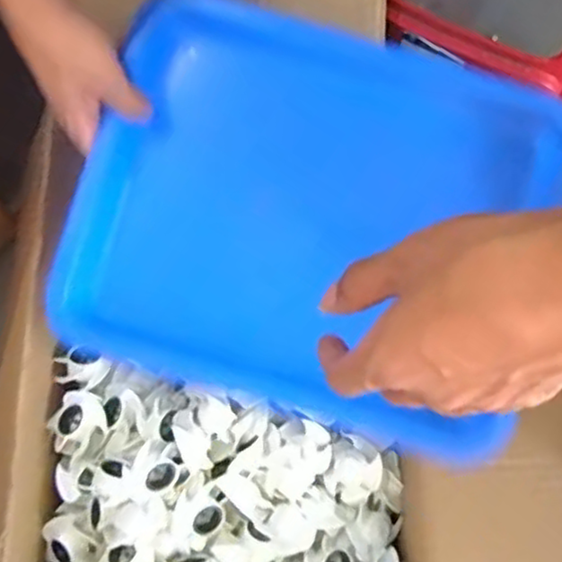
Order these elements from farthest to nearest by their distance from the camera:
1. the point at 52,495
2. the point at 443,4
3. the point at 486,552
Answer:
the point at 443,4 → the point at 52,495 → the point at 486,552

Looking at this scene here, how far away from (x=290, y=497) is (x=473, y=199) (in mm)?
259

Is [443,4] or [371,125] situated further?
[443,4]

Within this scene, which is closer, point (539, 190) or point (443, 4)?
point (539, 190)

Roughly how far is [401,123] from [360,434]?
0.245 meters

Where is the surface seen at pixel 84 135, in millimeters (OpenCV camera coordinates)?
(-134, -101, 472)

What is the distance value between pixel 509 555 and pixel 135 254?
13.33 inches

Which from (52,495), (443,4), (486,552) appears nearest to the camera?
(486,552)

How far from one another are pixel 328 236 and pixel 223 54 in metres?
0.163

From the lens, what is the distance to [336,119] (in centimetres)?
53.9

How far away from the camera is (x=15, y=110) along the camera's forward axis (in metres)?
0.818

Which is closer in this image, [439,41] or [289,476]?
[289,476]

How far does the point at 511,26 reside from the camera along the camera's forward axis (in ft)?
2.345

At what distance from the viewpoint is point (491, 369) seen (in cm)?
23.3

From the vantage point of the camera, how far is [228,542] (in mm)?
512

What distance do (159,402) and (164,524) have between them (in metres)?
0.083

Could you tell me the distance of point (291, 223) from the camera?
21.16 inches

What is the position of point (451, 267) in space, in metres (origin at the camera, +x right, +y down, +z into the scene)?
(0.056, -0.004, 0.221)

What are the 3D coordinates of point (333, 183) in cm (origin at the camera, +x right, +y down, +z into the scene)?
(4.2, -7.9, 54.0)

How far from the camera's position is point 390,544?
525mm

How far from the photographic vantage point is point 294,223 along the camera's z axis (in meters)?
0.539

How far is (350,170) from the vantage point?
0.540 metres

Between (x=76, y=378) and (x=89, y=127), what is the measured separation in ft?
0.636
